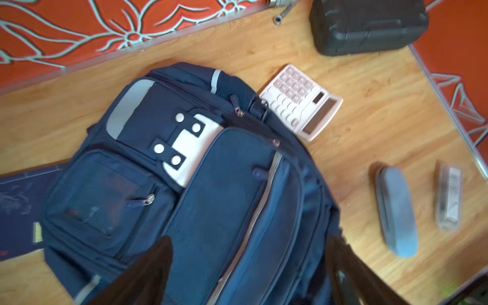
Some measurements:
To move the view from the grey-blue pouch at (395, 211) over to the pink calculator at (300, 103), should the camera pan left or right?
left
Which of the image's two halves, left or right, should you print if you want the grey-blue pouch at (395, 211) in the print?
right
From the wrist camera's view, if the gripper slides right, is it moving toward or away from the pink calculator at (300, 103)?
toward
